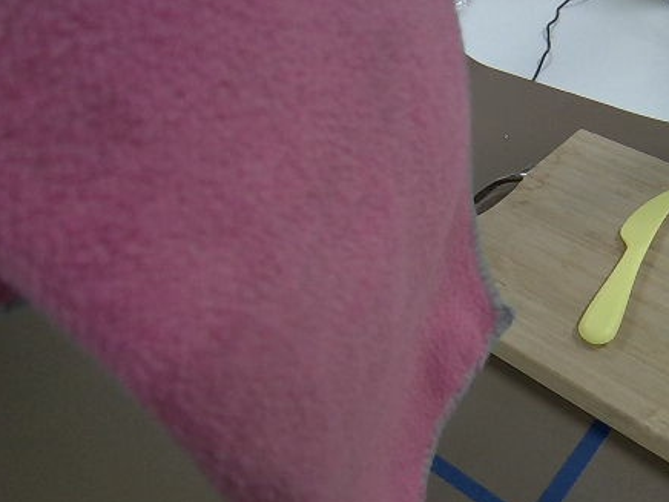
Q: Estimate the camera's range to the spot at (470, 464). (in centimetres) Return JSON.
A: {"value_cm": 39.1}
Q: depth from camera for the spot at (640, 212)
(in centimetres) Return JSON.
A: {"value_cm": 50.8}
Q: Please tell me the depth of the spot at (194, 212) as seen from the camera. (in centimetres) Return JSON.
A: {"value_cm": 9.7}
Q: The spot at (579, 353) closer than the spot at (365, 161)? Return JSON.
A: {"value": false}
Q: Does the spot at (91, 376) fall at a range of less than 70 cm from the camera? Return JSON.
A: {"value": true}
Q: How far off is the spot at (194, 83) from whoever took this picture in centimetres? Return JSON.
A: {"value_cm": 9.6}
Q: What's the length of the vector from the spot at (640, 212) to the spot at (194, 212) in centimetres? Return JSON.
A: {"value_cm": 47.6}
Q: Any idea how far the spot at (470, 464) is from the spot at (579, 353) in centimetres? Return JSON.
A: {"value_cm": 9.6}
